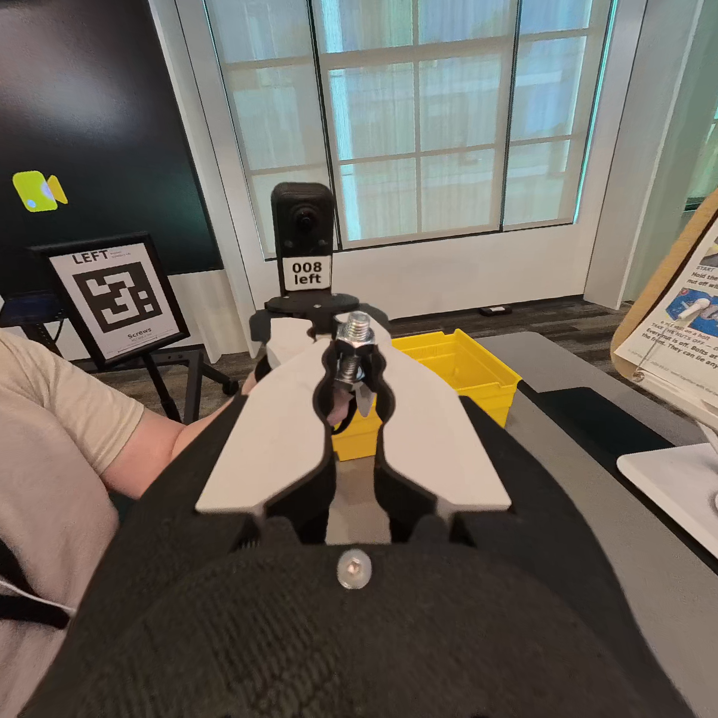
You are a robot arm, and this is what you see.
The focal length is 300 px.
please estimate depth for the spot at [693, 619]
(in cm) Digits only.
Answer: 25.5
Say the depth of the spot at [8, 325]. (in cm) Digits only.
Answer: 131.9
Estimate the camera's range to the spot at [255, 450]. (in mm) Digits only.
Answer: 76
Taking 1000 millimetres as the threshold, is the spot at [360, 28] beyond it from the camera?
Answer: yes
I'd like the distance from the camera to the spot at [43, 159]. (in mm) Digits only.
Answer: 1140
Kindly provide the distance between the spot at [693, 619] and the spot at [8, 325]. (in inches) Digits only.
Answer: 84.3
